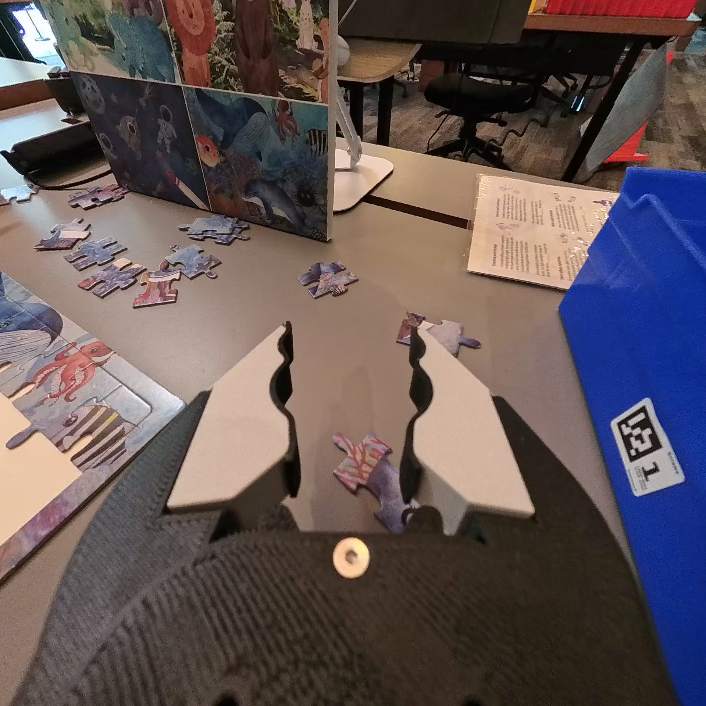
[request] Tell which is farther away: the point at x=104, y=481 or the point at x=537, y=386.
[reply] point at x=537, y=386
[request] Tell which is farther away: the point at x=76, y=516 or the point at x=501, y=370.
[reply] point at x=501, y=370
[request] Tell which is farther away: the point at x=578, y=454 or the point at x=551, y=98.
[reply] point at x=551, y=98
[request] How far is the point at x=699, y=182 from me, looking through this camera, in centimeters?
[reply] 17.0
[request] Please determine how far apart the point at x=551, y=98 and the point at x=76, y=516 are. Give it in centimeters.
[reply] 408.0
